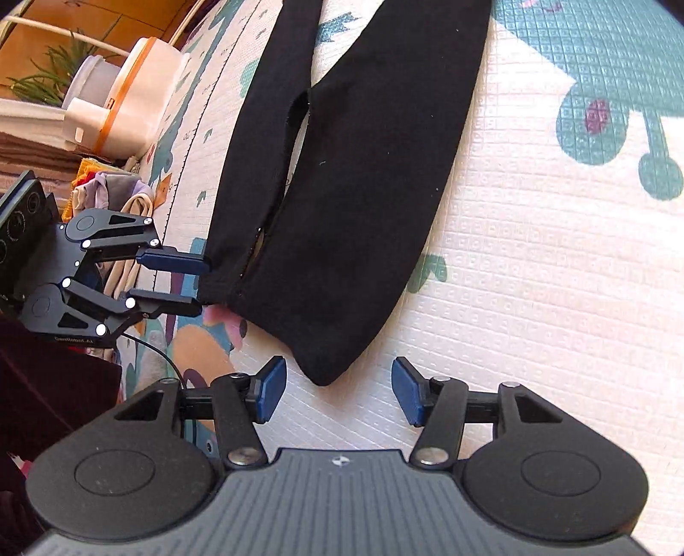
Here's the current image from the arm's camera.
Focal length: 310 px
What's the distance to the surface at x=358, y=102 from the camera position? About 20.4 centimetres
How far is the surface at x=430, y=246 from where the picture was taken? About 16.7 centimetres
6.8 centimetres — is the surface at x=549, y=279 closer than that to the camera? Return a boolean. False
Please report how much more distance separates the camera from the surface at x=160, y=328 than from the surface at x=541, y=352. About 29.5 centimetres
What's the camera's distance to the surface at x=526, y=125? About 13.4 centimetres
